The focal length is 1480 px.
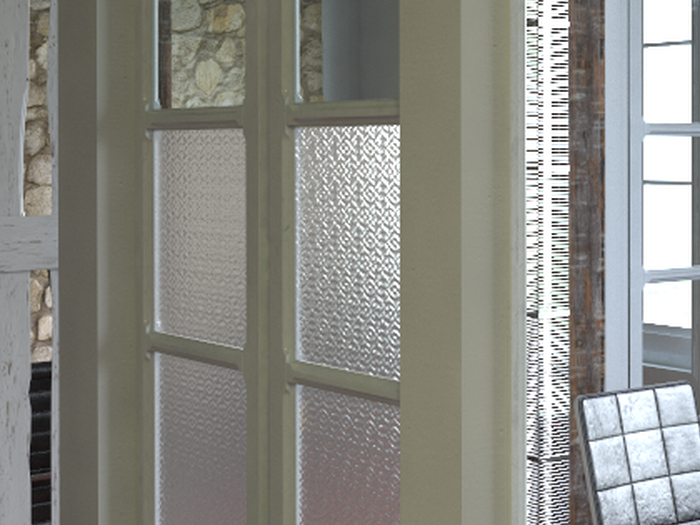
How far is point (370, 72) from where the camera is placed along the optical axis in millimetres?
2293

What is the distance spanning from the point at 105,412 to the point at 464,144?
1.22 m

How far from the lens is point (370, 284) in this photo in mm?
2320

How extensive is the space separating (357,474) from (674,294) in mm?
2207

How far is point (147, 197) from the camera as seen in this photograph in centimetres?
290

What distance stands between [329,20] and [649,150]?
209cm

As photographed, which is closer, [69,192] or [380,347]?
[380,347]

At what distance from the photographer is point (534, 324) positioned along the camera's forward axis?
403 cm

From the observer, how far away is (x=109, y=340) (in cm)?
292

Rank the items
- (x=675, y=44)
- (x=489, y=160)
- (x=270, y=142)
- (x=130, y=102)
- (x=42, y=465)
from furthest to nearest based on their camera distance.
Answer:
(x=675, y=44)
(x=42, y=465)
(x=130, y=102)
(x=270, y=142)
(x=489, y=160)

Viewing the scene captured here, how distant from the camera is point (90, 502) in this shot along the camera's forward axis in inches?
116

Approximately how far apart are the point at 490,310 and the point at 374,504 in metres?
0.47

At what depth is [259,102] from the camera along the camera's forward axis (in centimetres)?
254

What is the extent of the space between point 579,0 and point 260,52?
5.68 ft

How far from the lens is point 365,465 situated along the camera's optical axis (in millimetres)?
2353

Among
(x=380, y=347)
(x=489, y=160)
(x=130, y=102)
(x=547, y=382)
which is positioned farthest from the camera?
(x=547, y=382)

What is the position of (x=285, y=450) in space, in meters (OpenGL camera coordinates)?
(-0.11, -0.32, -2.53)

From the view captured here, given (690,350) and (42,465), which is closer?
(42,465)

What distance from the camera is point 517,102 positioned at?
201 cm

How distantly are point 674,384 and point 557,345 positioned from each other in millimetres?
340

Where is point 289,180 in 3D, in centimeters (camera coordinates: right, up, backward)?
(-10, 14, -249)

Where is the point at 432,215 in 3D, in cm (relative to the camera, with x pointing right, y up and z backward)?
(11, 6, -203)
